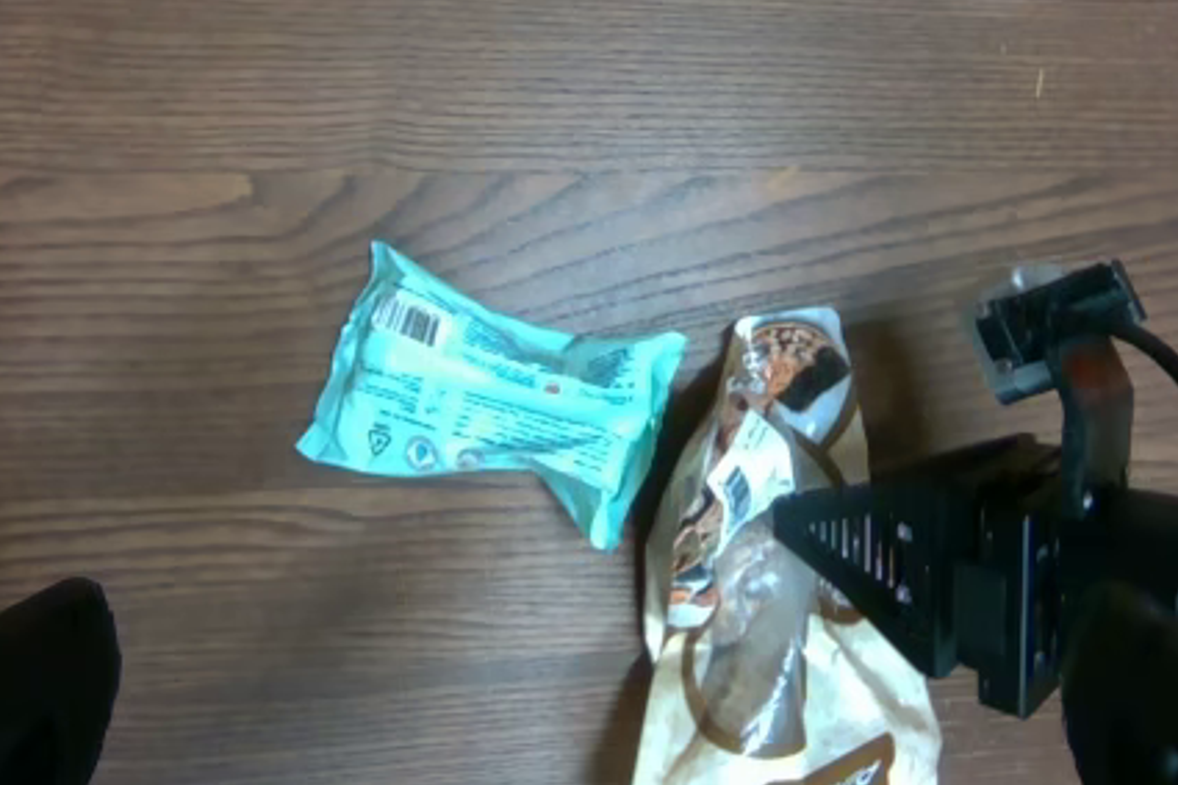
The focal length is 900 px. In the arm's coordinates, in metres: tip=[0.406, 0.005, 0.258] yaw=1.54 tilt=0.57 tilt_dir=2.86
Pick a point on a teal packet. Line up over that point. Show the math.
Teal packet: at (467, 392)
Spot straight below the gripper: (470, 467)
Error right in the picture ≈ -0.002 m
Error up in the picture ≈ 0.027 m
Picture right, in the arm's axes = (cos(yaw), sin(yaw)) = (cos(1.54), sin(1.54)) = (0.031, 1.000)
Picture up, in the arm's axes = (-sin(yaw), cos(yaw)) = (-1.000, 0.031)
Move = error right × picture right + error up × picture up = -0.002 × (0.031, 1.000) + 0.027 × (-1.000, 0.031) = (-0.027, -0.001) m
Goal = tip + move = (0.406, 0.005) + (-0.027, -0.001) = (0.379, 0.004) m
Distance to move = √((-0.027)² + (-0.001)²) = 0.027 m
Lined up before moving (within 0.02 m)? 0.027 ≥ 0.02, so no
